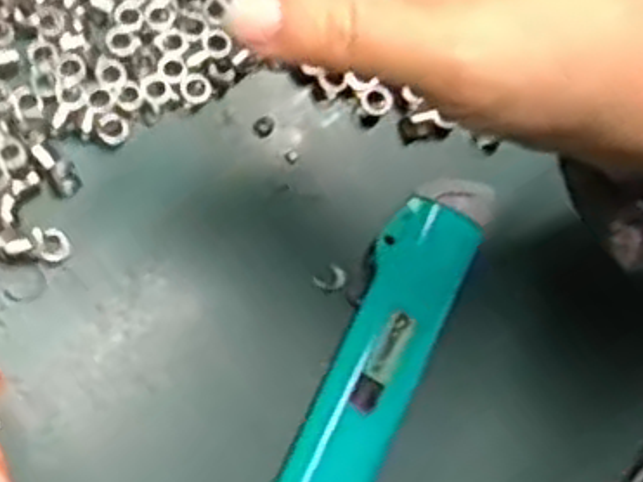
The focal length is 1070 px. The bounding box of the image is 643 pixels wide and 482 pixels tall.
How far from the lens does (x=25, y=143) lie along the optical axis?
13.80 inches

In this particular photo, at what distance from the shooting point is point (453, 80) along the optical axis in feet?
0.802

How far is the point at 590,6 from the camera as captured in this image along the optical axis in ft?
0.804

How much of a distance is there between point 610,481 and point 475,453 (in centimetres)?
4.2

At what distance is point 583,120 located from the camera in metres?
0.252

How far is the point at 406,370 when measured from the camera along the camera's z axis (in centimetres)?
35.5

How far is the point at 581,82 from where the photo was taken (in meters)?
0.247

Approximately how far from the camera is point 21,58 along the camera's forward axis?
0.358 m

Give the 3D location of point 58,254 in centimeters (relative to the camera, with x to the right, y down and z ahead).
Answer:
(-8.6, 0.4, 34.2)

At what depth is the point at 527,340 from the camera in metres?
0.383

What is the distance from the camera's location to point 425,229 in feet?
1.222

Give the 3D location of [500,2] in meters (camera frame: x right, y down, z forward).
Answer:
(0.036, -0.051, 0.242)

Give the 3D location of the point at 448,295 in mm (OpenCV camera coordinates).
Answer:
(38, 17, 364)
